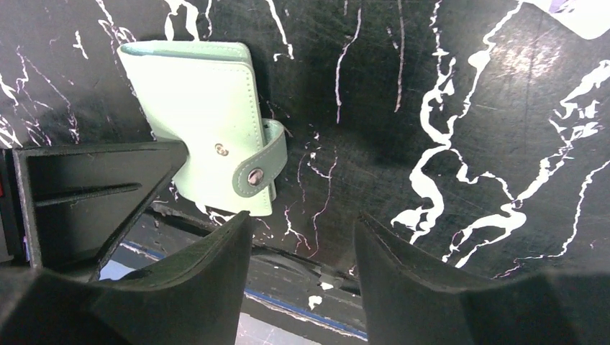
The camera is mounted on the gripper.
Input: What's the approach-axis offset to the wallet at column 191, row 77 from the fingertips?
Output: I'd say 5.9 cm.
Input: How much does the wrist need to advance for the fingertips to be even with the white card?
Output: The white card: 2.2 cm.
Input: Say whether the arm needs to shift left or right to align with the white card.
Output: Going by the photo, right.
Input: Before grasping the wallet, does the gripper need to go left? Reply YES or NO.
Output: YES
